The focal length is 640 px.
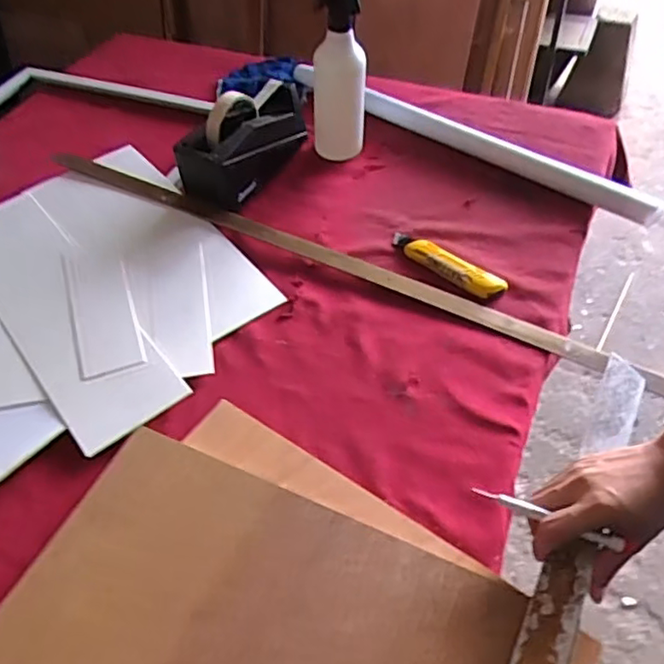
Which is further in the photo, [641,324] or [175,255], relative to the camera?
[641,324]

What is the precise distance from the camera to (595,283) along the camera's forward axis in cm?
178.3

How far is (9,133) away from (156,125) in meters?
0.23

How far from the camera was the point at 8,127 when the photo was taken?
40.03 inches

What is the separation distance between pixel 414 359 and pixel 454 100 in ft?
1.73

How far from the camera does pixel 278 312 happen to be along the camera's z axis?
0.73 metres

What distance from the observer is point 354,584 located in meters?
0.53

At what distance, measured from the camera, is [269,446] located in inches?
24.33

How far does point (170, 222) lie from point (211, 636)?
509 millimetres

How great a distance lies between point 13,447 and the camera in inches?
24.41

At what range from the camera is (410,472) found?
0.60m

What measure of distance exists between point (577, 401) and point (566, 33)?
1256mm

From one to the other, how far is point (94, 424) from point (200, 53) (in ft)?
2.39

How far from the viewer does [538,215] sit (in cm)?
82.9

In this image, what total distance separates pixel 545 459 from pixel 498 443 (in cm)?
89.6

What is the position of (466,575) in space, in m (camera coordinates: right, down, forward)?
(0.111, 0.202, 0.530)

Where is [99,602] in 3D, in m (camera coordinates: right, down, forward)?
(-0.191, 0.223, 0.527)

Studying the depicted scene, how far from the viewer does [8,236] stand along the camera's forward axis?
82.6 cm

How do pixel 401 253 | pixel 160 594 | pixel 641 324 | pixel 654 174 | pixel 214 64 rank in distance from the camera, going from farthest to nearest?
1. pixel 654 174
2. pixel 641 324
3. pixel 214 64
4. pixel 401 253
5. pixel 160 594

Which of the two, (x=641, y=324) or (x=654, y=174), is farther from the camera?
(x=654, y=174)

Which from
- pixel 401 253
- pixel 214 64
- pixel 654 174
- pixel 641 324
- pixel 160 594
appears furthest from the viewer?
pixel 654 174

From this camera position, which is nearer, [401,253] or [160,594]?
[160,594]

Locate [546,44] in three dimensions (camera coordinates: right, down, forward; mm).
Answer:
(675, -903, 2013)
